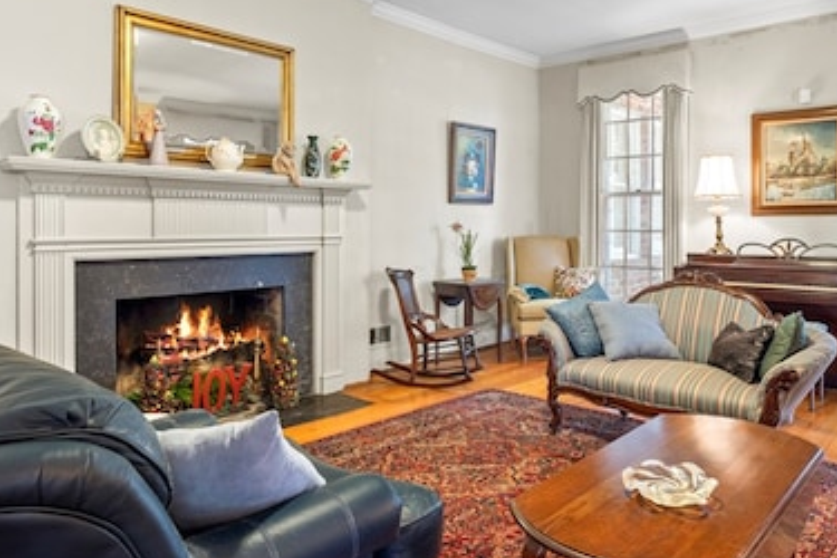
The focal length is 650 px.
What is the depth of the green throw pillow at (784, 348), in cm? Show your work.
Edge pixels: (798, 311), (759, 381)
Actual size: about 39.7 cm
Apparent size = sqrt((798 - 759)^2 + (381 - 311)^2) = 80 px
Distance = focal length * actual size / apparent size = 650 * 39.7 / 80 = 322.6 cm
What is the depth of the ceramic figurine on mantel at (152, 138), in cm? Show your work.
Edge pixels: (150, 104), (154, 165)
Actual size: about 33.3 cm
Apparent size = sqrt((154 - 150)^2 + (165 - 104)^2) = 61 px
Distance = focal length * actual size / apparent size = 650 * 33.3 / 61 = 354.8 cm
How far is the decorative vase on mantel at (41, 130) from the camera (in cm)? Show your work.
Edge pixels: (38, 95), (38, 156)
Actual size: about 29.4 cm
Apparent size = 156 - 95 = 61 px
Distance = focal length * actual size / apparent size = 650 * 29.4 / 61 = 313.3 cm
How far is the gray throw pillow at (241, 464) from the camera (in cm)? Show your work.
Edge pixels: (169, 510), (326, 480)
Actual size: about 34.1 cm
Apparent size = sqrt((326 - 169)^2 + (510 - 480)^2) = 160 px
Distance = focal length * actual size / apparent size = 650 * 34.1 / 160 = 138.5 cm
